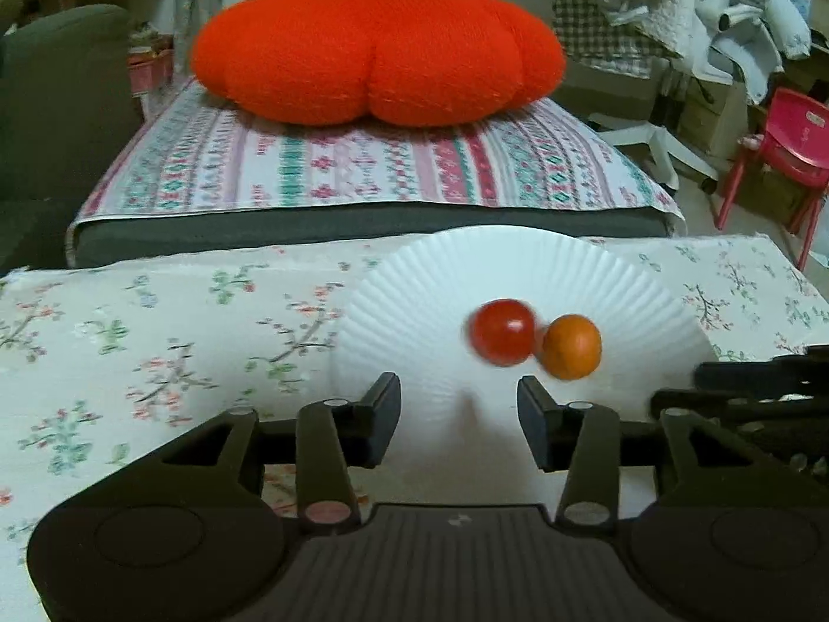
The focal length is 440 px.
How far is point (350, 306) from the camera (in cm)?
21.8
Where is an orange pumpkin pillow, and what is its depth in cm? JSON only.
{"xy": [306, 57], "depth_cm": 26.8}
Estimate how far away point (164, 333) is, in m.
0.217
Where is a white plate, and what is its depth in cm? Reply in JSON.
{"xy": [459, 446], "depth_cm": 19.7}
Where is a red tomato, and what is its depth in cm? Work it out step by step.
Pixel: (502, 328)
Edges: (501, 299), (501, 365)
Apparent span = 365 − 299 = 66 px
Actual span ≈ 3.6 cm
Depth = focal length × actual span / apparent span = 440 × 3.6 / 66 = 24.0 cm
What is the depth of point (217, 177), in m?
0.280
